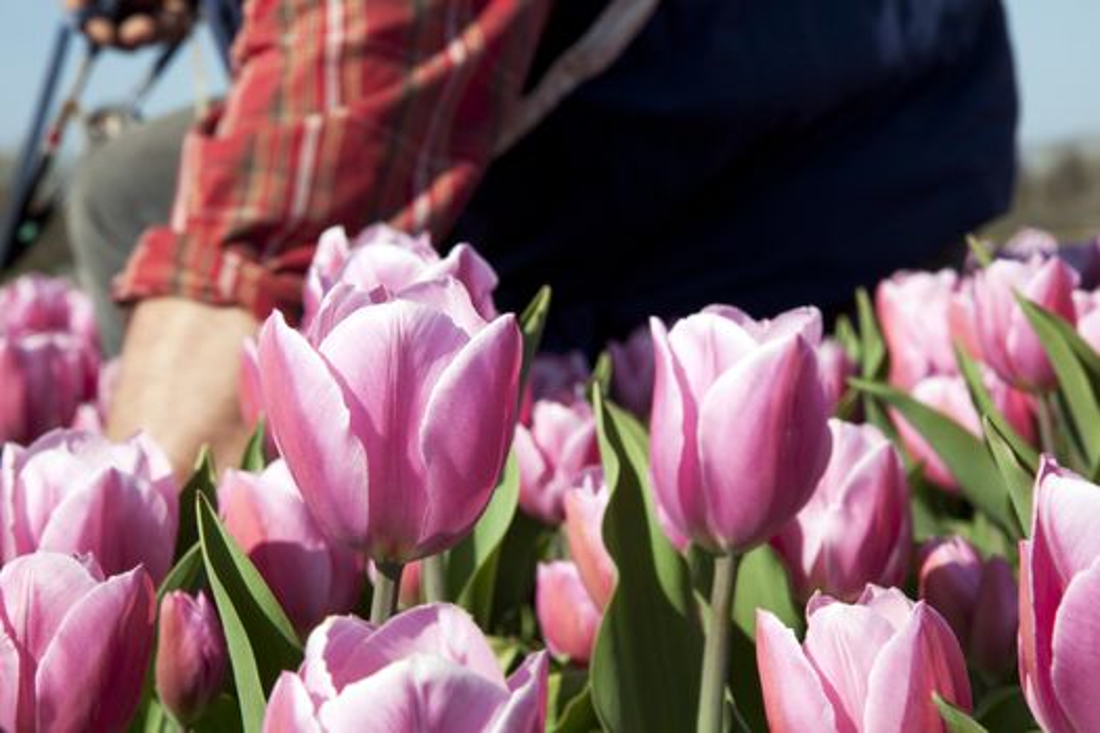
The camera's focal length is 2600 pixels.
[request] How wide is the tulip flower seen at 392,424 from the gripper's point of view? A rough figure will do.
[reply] approx. 6 cm
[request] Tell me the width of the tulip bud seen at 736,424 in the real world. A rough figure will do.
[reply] approx. 4 cm
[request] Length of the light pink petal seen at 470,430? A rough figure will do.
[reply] approx. 6 cm
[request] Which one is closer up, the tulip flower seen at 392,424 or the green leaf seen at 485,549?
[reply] the tulip flower
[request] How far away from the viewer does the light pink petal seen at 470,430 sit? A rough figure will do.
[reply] approx. 60 cm
